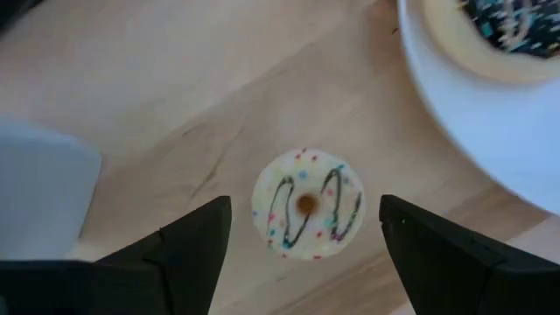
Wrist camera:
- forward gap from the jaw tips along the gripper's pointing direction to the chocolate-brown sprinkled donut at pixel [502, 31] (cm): 1.6
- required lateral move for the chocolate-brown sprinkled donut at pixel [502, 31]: right
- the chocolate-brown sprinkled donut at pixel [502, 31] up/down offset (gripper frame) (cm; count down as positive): -6.5
